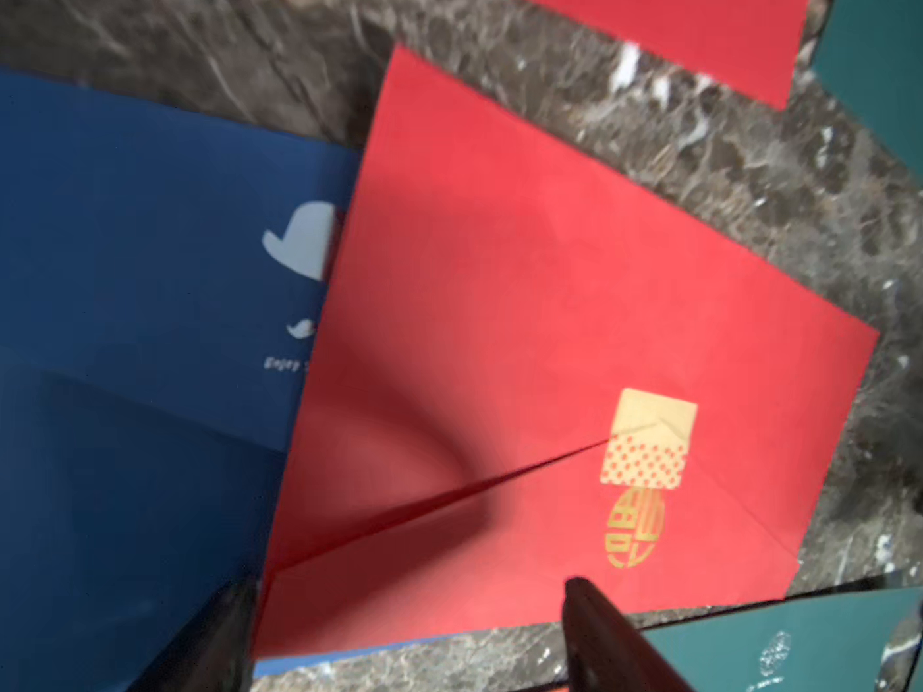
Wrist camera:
### Is the claim 'the navy blue paper envelope at (70, 222) is not on the right side of the photo' correct?
yes

### From the camera's view, is it untrue that the navy blue paper envelope at (70, 222) is not to the left of the red envelope at (531, 290)?
yes

### If a grayscale depth render shows close things white and distant things black, which would be blacker, the navy blue paper envelope at (70, 222) or the red envelope at (531, 290)?
the red envelope

